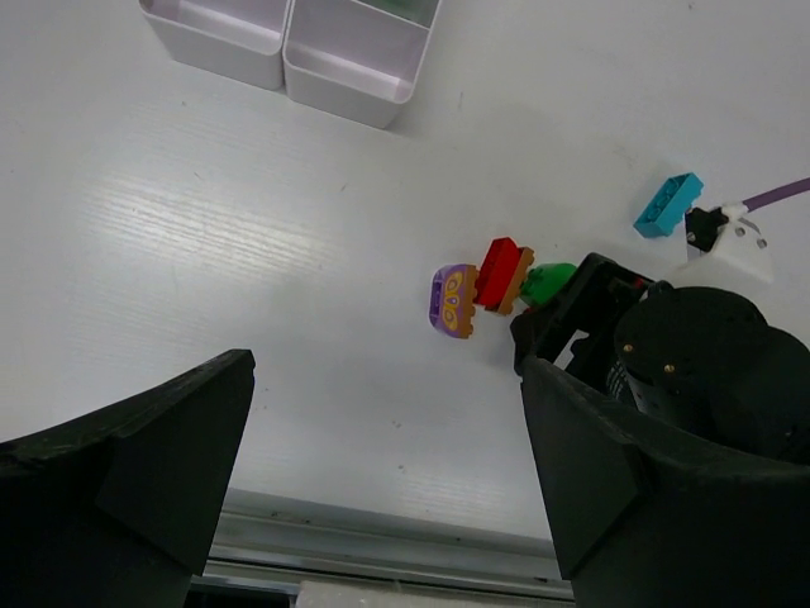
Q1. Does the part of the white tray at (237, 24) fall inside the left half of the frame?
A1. yes

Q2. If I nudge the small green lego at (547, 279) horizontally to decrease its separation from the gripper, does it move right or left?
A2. left

